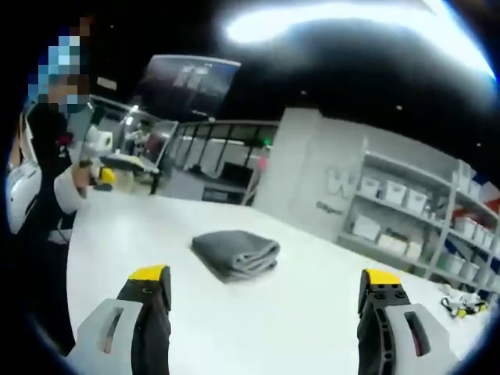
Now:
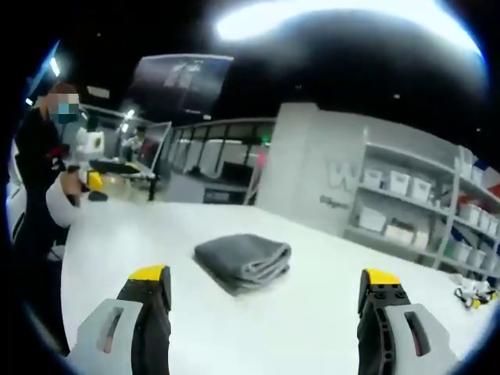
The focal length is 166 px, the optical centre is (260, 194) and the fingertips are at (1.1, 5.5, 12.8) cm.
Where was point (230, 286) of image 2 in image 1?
[222, 274]
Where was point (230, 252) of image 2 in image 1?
[224, 245]
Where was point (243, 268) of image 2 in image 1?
[234, 259]
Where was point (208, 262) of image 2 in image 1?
[203, 252]
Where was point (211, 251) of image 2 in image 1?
[207, 243]
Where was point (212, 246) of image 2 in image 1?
[208, 239]
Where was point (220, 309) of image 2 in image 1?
[214, 297]
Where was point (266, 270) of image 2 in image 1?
[256, 263]
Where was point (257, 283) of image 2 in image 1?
[247, 273]
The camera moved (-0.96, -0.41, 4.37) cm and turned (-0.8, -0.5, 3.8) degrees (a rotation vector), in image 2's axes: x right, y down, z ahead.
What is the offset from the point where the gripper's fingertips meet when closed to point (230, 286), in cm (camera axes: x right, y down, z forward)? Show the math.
Same point in image 1: (222, 274)
Lens distortion: too large to triangulate
Depth by eye ~ 28.8 cm
Right of the camera ~ -6.1 cm
Down from the camera ~ 18.1 cm
Offset = (right, down, depth) - fingertips = (-6.1, 18.1, 28.8) - (1.1, 5.5, 12.8) = (-7.2, 12.6, 16.0) cm
Is that point where the fingertips would close? no
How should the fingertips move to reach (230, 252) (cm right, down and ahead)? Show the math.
Same point in image 1: (224, 245)
Lens distortion: small
With the camera's turn undone = (224, 245) rotated by (0.8, 0.5, -3.8) degrees = (229, 245)
Shift in y = 245 - 252 = -7 px, too small to triangulate
Depth by eye ~ 34.5 cm
Right of the camera ~ -6.8 cm
Down from the camera ~ 12.8 cm
Offset = (right, down, depth) - fingertips = (-6.8, 12.8, 34.5) - (1.1, 5.5, 12.8) = (-7.9, 7.3, 21.7) cm
Is that point where the fingertips would close? no
